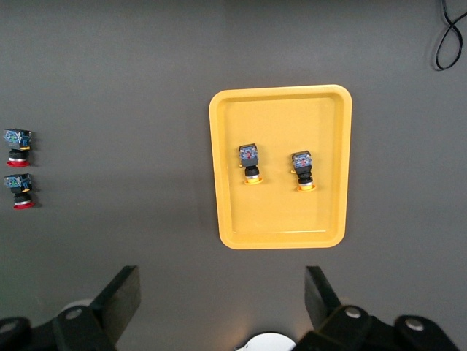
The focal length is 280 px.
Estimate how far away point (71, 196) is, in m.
0.644
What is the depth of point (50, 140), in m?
0.609
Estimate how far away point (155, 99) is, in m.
0.569
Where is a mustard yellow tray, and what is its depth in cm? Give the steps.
Pixel: (266, 215)
Edges: (280, 88), (283, 248)
Size in pixels = √((283 − 280)² + (248 − 88)²) = 160 px
True size ≈ 33.2 cm
Depth = focal length × true size / size in pixels = 280 × 33.2 / 160 = 58.1 cm
